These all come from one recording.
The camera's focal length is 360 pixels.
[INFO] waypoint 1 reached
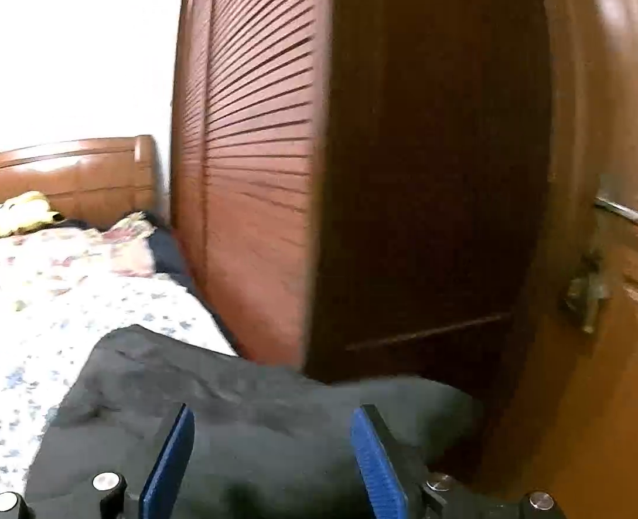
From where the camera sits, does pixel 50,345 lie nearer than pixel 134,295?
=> Yes
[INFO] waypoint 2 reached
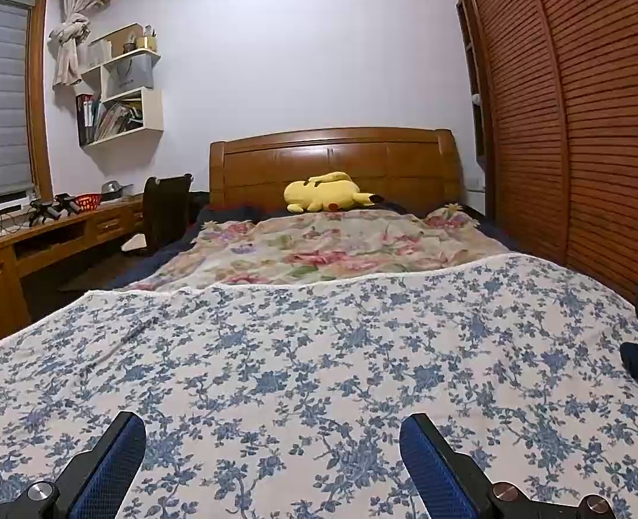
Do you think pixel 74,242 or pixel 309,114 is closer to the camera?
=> Pixel 74,242
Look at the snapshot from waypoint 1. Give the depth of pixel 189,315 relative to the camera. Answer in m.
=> 0.67 metres
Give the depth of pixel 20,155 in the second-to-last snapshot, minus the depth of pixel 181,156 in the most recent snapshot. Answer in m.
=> -0.66 metres
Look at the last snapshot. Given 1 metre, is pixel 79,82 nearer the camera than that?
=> No
